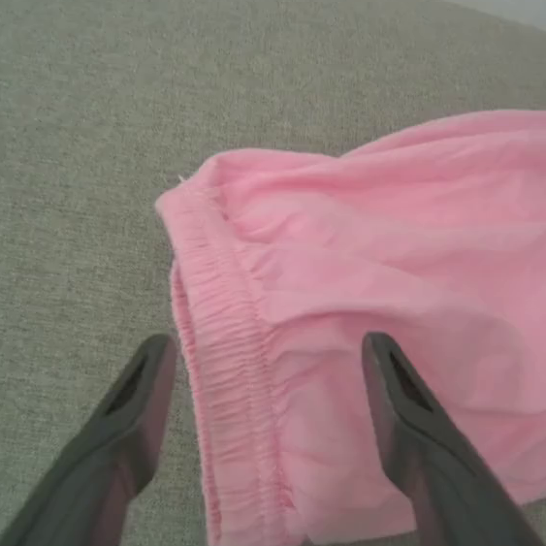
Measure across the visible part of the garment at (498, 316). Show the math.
True span ≈ 16.8 cm
Opposite edges: (467, 115), (528, 501)
Span in pixels = √((528 − 467)² + (501 − 115)²) = 391 px
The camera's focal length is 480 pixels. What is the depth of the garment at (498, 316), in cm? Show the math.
Depth = focal length × true span / span in pixels = 480 × 16.8 / 391 = 20.6 cm
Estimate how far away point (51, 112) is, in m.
0.21
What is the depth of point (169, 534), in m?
0.16
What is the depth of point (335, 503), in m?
0.13
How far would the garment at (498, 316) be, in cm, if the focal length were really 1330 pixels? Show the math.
Depth = focal length × true span / span in pixels = 1330 × 16.8 / 391 = 57.1 cm
